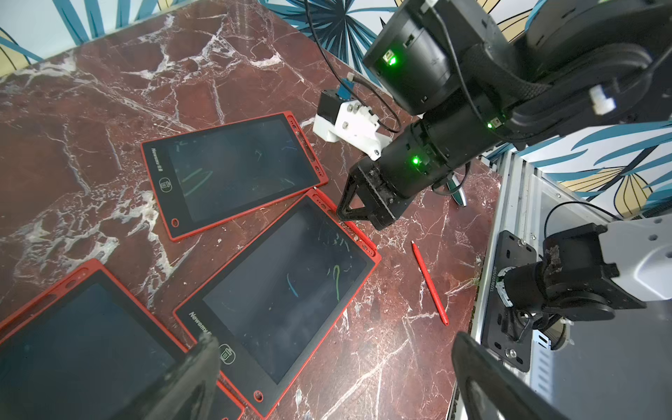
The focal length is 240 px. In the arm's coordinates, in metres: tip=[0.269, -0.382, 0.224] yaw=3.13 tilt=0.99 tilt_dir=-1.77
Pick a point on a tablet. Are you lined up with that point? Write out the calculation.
Tablet: pixel (222, 171)
Where the gripper would land if lowered straight down: (286, 342)
Gap right in the image ≈ -0.108 m
Gap up in the image ≈ 0.202 m
Image right, in the arm's axes = (cos(yaw), sin(yaw)) = (cos(3.13), sin(3.13)) = (-1.000, 0.012)
Image up, in the arm's axes = (-sin(yaw), cos(yaw)) = (-0.012, -1.000)
Move = gap right · image right + gap up · image up = -0.108 · (-1.000, 0.012) + 0.202 · (-0.012, -1.000) = (0.106, -0.203) m
Goal = tip + move = (0.269, -0.382) + (0.106, -0.203) = (0.375, -0.585) m
Length of the move = √(0.106² + (-0.203)²) = 0.229 m
Lined up (within 0.02 m)? 0.229 ≥ 0.02, so no
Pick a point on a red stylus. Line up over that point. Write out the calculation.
Red stylus: pixel (416, 250)
Where the gripper would land if lowered straight down: (286, 342)
Gap right in the image ≈ 0.189 m
Gap up in the image ≈ 0.118 m
Image right, in the arm's axes = (cos(yaw), sin(yaw)) = (cos(3.13), sin(3.13)) = (-1.000, 0.012)
Image up, in the arm's axes = (-sin(yaw), cos(yaw)) = (-0.012, -1.000)
Move = gap right · image right + gap up · image up = 0.189 · (-1.000, 0.012) + 0.118 · (-0.012, -1.000) = (-0.190, -0.116) m
Goal = tip + move = (0.269, -0.382) + (-0.190, -0.116) = (0.079, -0.498) m
Length of the move = √((-0.190)² + (-0.116)²) = 0.223 m
Lined up before the move (within 0.02 m)? 0.223 ≥ 0.02, so no
